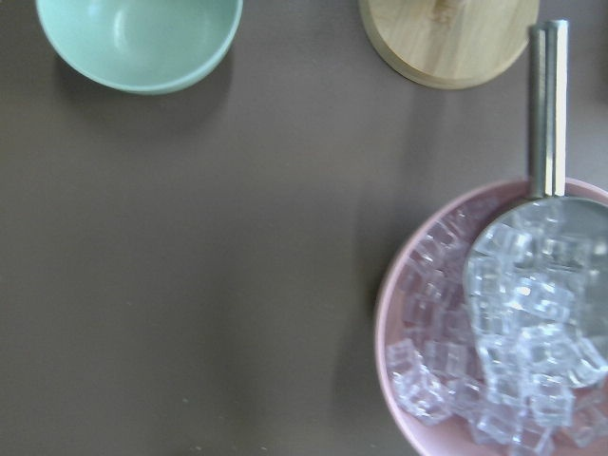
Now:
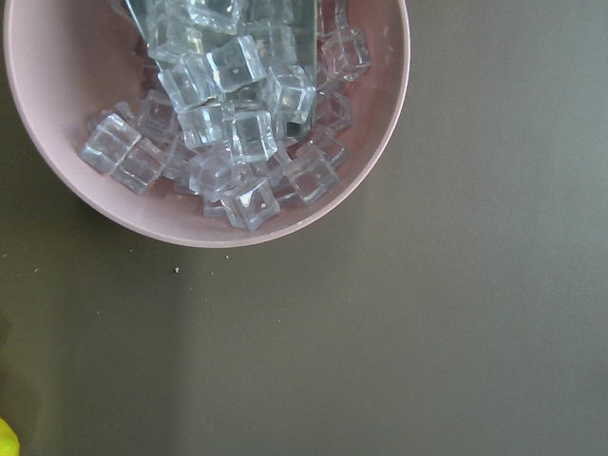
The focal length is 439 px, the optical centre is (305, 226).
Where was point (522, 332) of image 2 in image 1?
out of view
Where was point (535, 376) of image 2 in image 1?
out of view
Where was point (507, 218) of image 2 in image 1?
out of view
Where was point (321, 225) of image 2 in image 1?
hidden
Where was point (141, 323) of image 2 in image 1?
out of view
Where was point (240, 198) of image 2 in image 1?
[537, 447]
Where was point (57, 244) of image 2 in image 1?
[313, 441]
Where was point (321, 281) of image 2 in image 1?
out of view
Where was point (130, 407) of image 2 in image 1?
out of view
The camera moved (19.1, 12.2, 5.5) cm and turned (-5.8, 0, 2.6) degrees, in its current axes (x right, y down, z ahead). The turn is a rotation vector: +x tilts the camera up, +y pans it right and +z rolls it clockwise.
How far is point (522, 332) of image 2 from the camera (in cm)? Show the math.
Match in image 1: out of view, so can't triangulate
Estimated depth ~ 34.7 cm
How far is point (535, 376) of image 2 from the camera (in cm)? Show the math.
Match in image 1: out of view, so can't triangulate
Estimated depth ~ 35.0 cm
